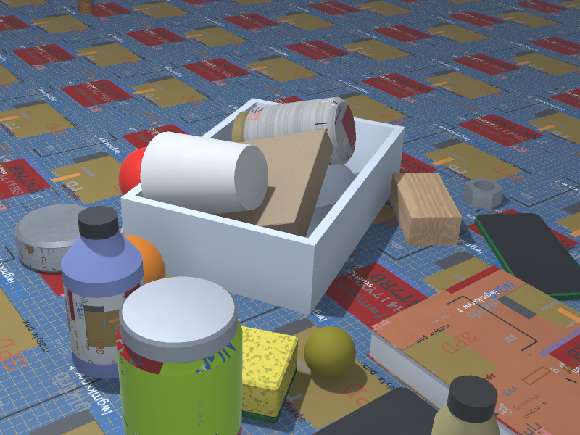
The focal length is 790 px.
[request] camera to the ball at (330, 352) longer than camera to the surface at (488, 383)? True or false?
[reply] true
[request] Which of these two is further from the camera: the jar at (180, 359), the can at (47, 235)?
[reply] the can
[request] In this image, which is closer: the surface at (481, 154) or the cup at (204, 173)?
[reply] the cup at (204, 173)
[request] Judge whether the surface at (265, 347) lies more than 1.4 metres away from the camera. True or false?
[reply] false
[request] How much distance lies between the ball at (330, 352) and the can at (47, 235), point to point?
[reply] 0.32 metres
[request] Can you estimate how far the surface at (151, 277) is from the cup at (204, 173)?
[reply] 0.11 metres
